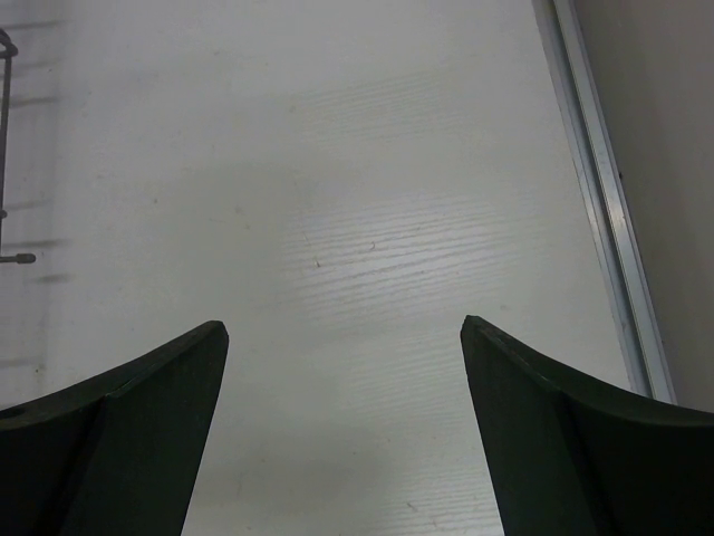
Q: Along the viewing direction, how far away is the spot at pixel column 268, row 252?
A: 29.5 centimeters.
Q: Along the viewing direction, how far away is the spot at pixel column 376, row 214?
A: 29.4 centimeters.
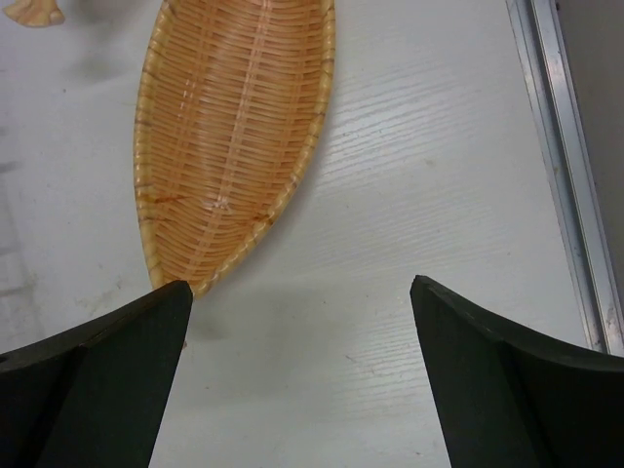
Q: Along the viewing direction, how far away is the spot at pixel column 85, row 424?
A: 8.1 centimeters.
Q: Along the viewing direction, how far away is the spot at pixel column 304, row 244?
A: 24.5 centimeters.
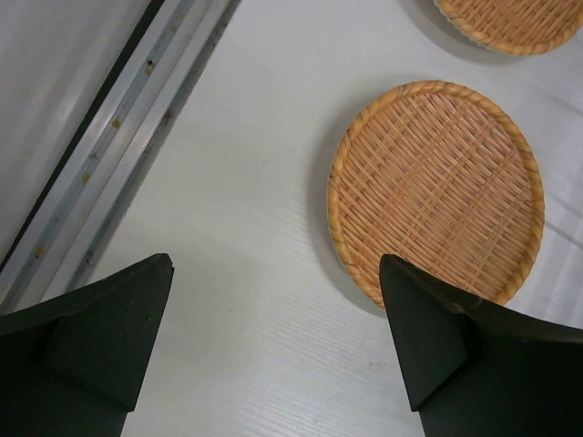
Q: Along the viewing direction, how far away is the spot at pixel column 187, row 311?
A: 22.7 centimeters.
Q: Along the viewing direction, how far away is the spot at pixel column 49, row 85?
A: 24.4 centimeters.
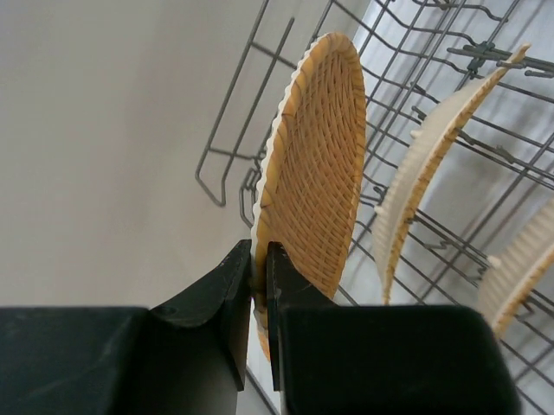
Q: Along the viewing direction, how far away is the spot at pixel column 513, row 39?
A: 36.9 centimeters.
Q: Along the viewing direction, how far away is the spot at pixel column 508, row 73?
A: 35.6 centimeters.
